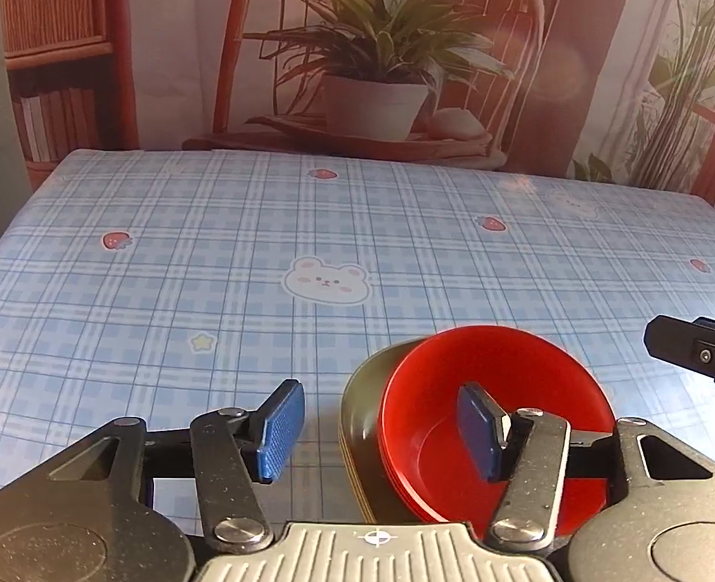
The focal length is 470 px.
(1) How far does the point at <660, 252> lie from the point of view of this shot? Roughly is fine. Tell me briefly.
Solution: The depth of the point at <660, 252> is 0.44 m.
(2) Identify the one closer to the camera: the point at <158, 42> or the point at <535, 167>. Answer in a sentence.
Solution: Of the point at <158, 42> and the point at <535, 167>, nearest the camera position is the point at <158, 42>.
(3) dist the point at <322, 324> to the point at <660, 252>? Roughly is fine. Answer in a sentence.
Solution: As the crow flies, the point at <322, 324> to the point at <660, 252> is 0.38 m.
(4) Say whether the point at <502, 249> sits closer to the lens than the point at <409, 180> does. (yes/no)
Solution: yes
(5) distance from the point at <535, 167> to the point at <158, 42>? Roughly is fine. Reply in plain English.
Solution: Straight-line distance, the point at <535, 167> to the point at <158, 42>: 0.55 m.
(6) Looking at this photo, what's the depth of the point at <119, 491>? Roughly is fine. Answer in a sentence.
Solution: The point at <119, 491> appears at a camera distance of 0.07 m.
